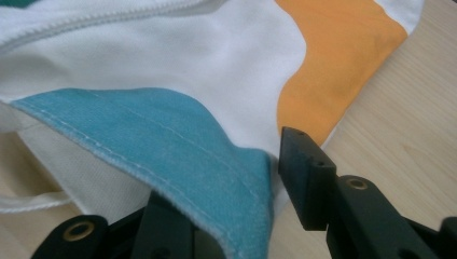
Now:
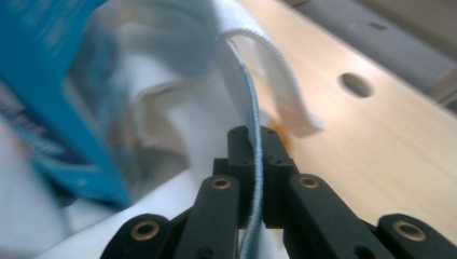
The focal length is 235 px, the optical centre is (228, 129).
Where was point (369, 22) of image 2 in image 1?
out of view
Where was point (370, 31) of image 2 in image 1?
out of view
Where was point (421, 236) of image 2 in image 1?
on the gripper
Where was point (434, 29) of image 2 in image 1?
out of view
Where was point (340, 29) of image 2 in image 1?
out of view
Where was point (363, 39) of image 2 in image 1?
out of view
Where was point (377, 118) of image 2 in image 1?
out of view
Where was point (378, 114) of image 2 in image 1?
out of view
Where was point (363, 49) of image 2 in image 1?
out of view
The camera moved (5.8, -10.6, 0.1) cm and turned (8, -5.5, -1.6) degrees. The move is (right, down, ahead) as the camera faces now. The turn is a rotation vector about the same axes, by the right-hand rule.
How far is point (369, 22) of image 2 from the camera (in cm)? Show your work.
Same point in image 1: out of view, so can't triangulate
Depth by eye: about 195.8 cm
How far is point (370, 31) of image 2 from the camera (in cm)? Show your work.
Same point in image 1: out of view, so can't triangulate
Depth by eye: about 186.8 cm
